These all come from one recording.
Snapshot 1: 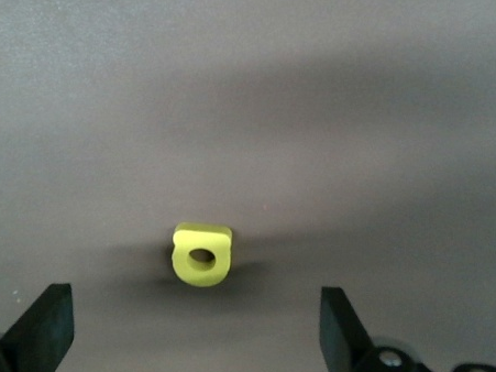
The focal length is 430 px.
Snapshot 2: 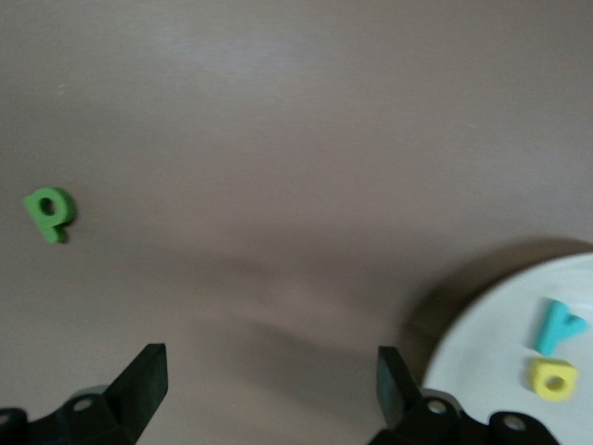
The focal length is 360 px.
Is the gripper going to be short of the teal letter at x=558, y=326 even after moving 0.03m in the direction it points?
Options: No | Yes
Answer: Yes
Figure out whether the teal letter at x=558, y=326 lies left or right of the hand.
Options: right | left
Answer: right
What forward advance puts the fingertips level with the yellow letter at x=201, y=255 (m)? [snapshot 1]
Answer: 0.020m.
